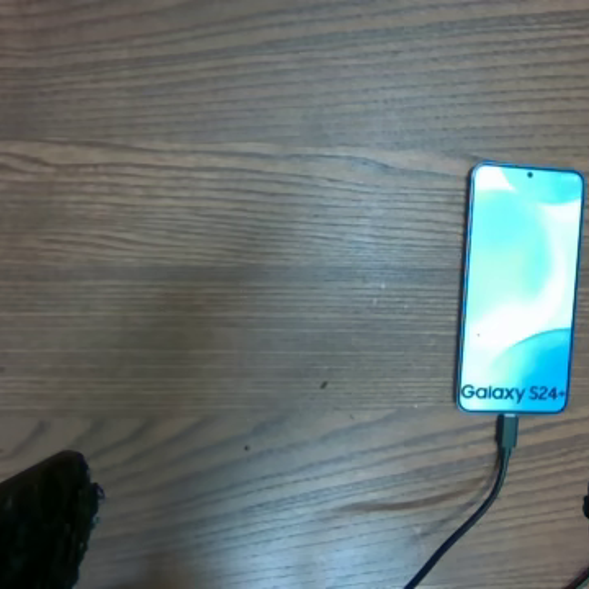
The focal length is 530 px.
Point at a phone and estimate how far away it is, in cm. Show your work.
Pixel: (524, 198)
Edges: (509, 413), (529, 168)
Span in pixels = √((529 - 509)² + (413 - 168)²) = 246 px
Physical span ≈ 15.6 cm
Distance from the camera = focal length · physical span / span in pixels = 530 · 15.6 / 246 = 33.6 cm
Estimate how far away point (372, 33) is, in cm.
32.2
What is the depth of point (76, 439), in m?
0.316
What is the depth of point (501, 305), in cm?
33.8
